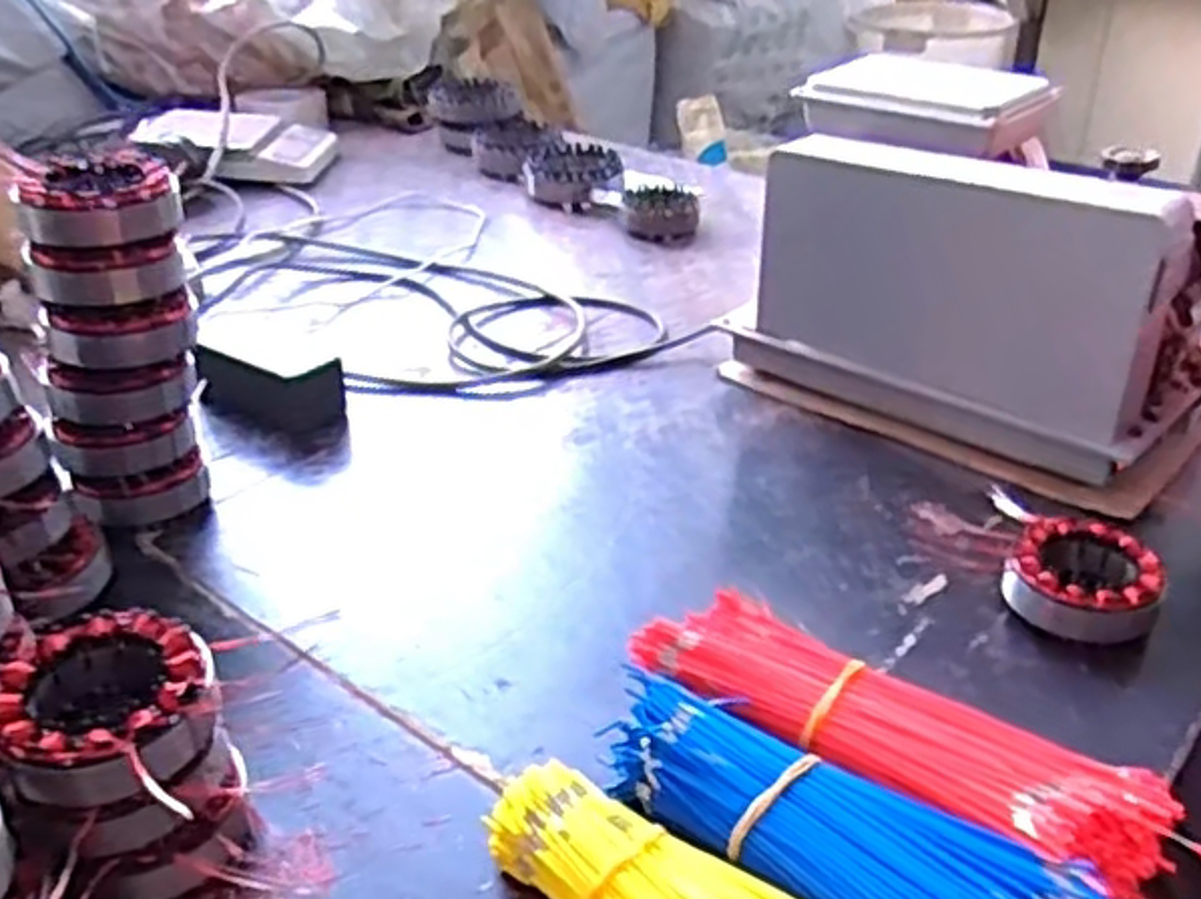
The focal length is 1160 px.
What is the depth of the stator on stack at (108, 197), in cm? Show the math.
Edge pixels: (17, 213), (180, 184)
Actual size ≈ 9.9 cm
Size in the image = √((180 − 17)² + (213 − 184)²) = 166 px
Distance from the camera = focal length × actual size / size in the image = 1160 × 9.9 / 166 = 69.2 cm
